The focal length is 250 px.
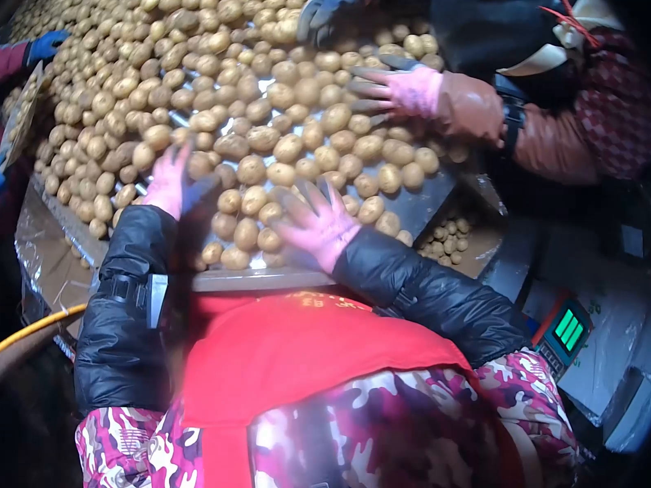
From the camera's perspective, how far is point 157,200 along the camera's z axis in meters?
0.304

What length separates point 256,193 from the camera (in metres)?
0.401

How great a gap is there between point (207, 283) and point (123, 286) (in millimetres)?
181

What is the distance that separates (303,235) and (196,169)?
0.198 meters

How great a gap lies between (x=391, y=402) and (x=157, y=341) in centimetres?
27.0

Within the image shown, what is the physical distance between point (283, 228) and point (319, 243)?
66 mm

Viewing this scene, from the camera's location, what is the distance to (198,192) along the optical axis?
1.114 feet

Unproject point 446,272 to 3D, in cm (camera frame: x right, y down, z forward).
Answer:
(16.4, 3.7, 31.1)

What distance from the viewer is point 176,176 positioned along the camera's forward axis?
0.328 meters

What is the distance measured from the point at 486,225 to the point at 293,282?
0.717m

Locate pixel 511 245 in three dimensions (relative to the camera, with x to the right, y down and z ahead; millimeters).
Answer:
(787, 1, 852)

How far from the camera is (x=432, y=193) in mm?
481

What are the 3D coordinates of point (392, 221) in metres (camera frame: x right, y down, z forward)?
(0.122, -0.041, 0.451)

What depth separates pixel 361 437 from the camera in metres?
0.105

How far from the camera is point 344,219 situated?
0.373 meters

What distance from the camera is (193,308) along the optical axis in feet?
1.442

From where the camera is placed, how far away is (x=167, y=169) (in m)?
0.336

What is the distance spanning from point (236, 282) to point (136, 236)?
0.197m
